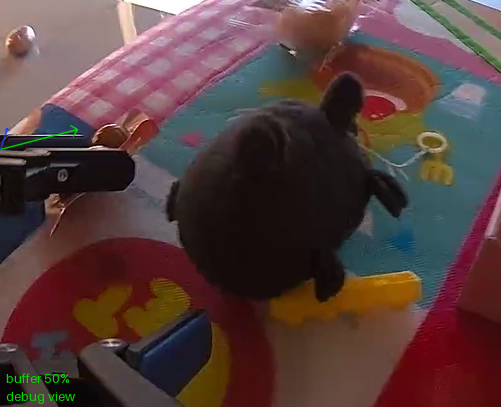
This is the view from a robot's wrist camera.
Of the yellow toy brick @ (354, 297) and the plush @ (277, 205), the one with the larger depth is the yellow toy brick.
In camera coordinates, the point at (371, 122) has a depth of 11 inches.
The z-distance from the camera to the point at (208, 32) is 14 inches.
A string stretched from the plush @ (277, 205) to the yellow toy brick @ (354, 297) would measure 2 inches.
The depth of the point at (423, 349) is 7 inches.
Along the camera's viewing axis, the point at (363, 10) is 15 inches out.
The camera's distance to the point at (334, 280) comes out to 7 inches.
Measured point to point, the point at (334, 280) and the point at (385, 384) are 2 inches apart.
